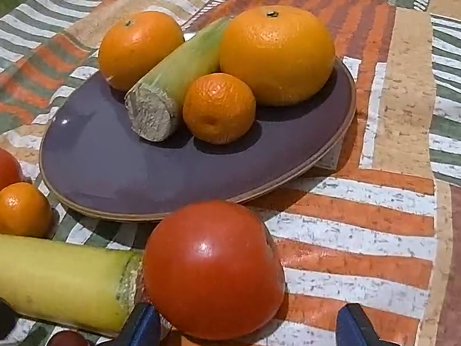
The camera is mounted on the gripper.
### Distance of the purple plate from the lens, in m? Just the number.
0.18

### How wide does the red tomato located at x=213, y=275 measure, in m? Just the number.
0.05

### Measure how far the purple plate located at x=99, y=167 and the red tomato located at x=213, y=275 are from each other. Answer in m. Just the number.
0.12

